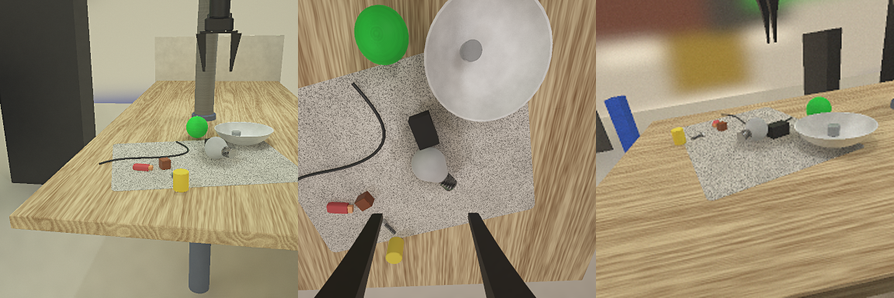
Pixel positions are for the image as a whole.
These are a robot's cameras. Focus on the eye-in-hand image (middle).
[request] camera to the ball seen at (381, 34) distance pls
Roughly is fine.
[reply] 22 centimetres
[request] camera to the bulb seen at (432, 168) distance pls
Roughly is fine.
[reply] 31 centimetres
[request] camera to the spot at (362, 161) distance pls
Roughly is fine.
[reply] 35 centimetres
[request] camera to the bolt seen at (388, 227) distance pls
Roughly is fine.
[reply] 41 centimetres
